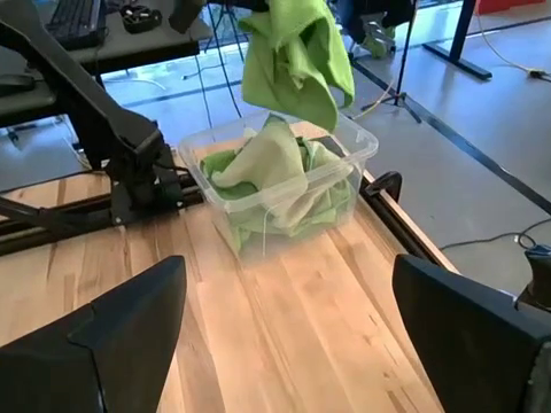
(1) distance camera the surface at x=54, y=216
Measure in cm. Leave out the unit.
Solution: 60.4
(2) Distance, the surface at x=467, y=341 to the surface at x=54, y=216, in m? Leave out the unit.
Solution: 0.667
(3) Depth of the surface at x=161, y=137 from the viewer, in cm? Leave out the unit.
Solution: 59.2
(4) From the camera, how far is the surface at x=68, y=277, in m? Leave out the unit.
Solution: 0.567
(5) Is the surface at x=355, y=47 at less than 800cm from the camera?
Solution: Yes
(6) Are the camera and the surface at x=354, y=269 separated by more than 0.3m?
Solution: Yes
